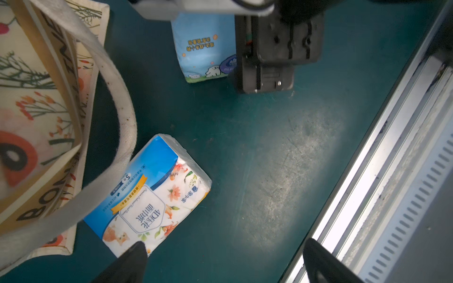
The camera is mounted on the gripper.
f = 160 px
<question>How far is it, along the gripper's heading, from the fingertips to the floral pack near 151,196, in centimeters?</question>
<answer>6.6</answer>
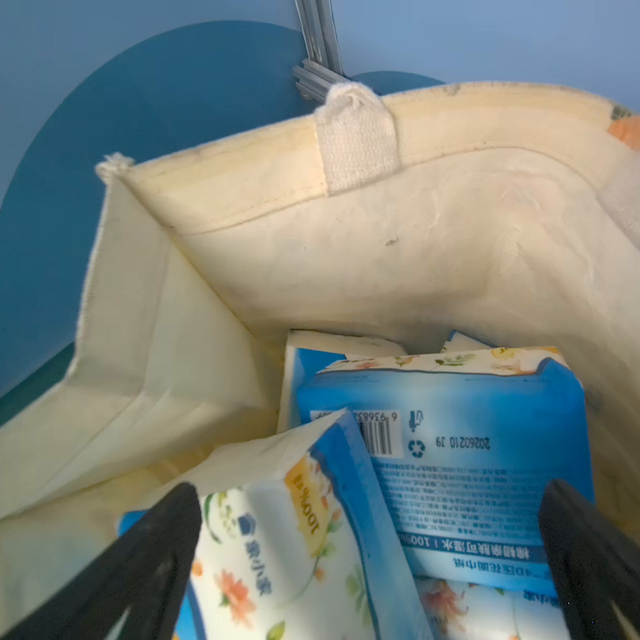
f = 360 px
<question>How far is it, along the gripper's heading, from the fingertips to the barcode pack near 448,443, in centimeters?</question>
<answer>5.0</answer>
